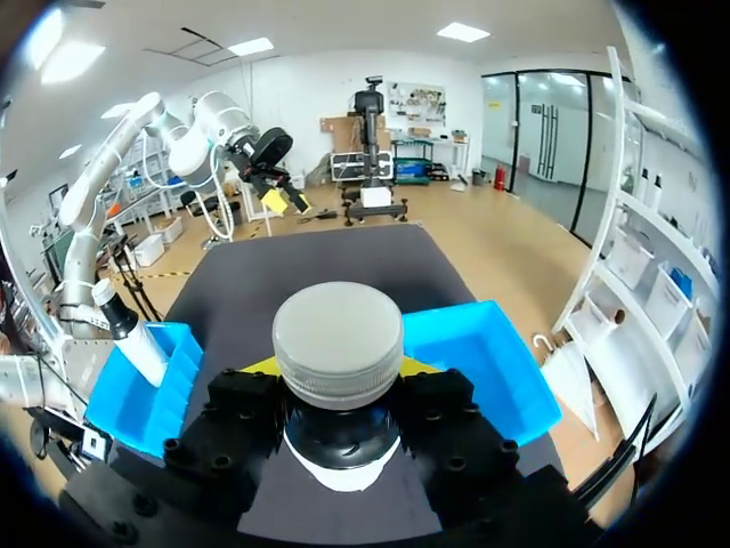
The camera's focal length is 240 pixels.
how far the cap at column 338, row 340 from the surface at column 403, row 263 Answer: around 0.515 m
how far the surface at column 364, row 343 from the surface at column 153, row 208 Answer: around 5.086 m
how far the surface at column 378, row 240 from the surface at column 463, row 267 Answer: around 1.422 m
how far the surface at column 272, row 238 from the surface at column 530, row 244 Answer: around 2.496 m
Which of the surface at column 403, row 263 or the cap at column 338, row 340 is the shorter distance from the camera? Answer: the cap at column 338, row 340
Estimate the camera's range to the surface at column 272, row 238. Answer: around 0.707 m
